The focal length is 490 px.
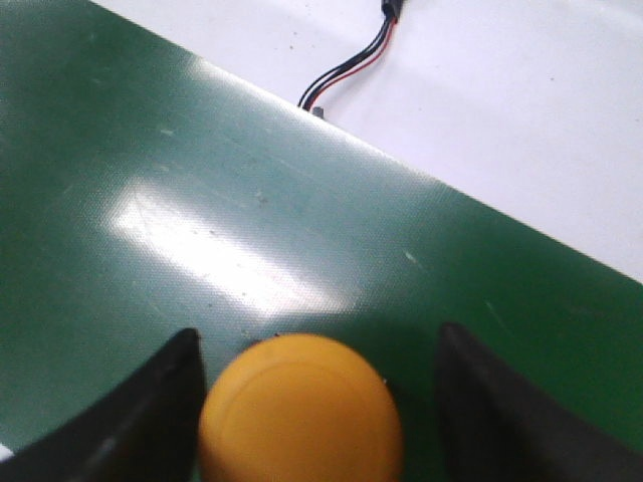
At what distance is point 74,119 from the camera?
186mm

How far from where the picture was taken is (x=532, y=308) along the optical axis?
168 mm

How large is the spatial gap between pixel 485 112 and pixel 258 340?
6.80 inches

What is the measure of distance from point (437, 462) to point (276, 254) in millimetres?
85

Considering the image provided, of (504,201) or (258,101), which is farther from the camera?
(504,201)

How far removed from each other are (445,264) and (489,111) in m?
0.123

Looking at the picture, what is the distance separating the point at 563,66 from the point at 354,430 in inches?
9.69

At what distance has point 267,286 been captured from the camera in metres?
0.172

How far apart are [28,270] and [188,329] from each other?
3.49 inches

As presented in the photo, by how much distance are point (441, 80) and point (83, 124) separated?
0.177m

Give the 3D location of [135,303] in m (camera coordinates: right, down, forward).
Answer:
(-0.063, 0.026, 0.171)

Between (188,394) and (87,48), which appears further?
(87,48)

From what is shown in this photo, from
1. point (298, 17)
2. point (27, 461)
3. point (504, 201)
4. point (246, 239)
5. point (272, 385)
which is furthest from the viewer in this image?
point (298, 17)

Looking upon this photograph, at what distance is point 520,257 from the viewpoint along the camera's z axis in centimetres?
17.1

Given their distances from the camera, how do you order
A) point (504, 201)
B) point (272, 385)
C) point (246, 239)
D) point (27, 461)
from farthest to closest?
point (504, 201), point (246, 239), point (272, 385), point (27, 461)

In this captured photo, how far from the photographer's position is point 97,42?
193 mm

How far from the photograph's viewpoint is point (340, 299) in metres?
0.170

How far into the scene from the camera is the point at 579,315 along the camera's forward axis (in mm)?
167

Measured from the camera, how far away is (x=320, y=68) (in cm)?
26.6

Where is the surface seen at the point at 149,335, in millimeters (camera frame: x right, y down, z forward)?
(-57, 36, 168)

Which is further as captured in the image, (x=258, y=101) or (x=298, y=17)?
(x=298, y=17)

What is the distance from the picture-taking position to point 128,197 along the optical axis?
179mm

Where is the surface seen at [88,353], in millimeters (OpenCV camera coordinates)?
(-77, 42, 167)
